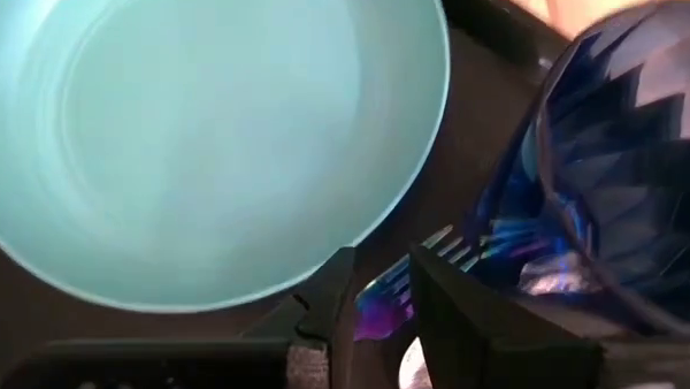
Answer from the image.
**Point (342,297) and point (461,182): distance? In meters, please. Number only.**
0.153

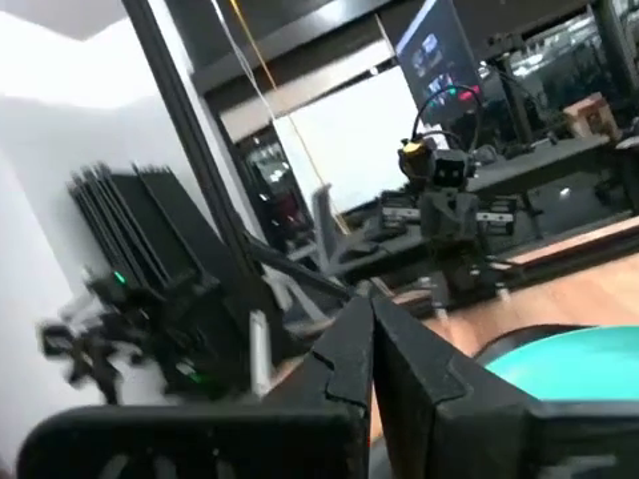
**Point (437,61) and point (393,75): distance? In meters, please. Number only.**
1.990

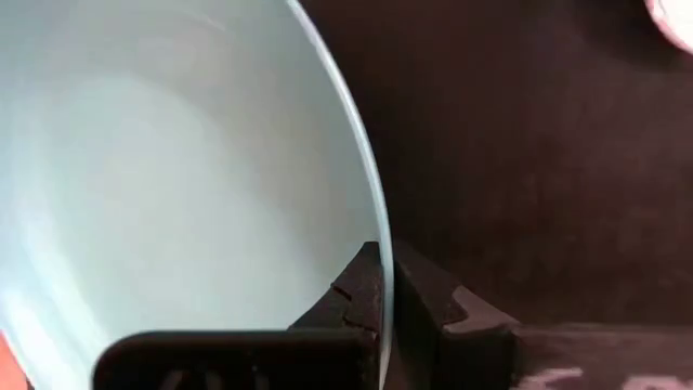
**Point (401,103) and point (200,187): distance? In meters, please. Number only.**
0.086

